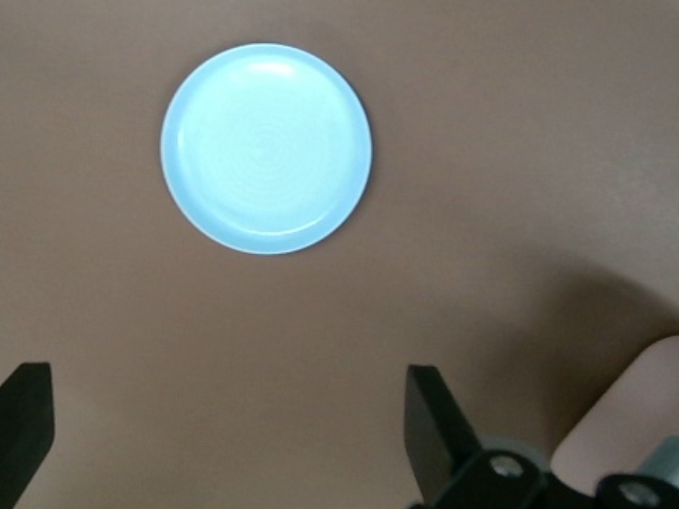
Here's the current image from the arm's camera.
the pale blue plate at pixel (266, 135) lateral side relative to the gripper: right
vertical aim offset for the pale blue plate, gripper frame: up 6.2 centimetres
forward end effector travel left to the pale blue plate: 37.9 centimetres
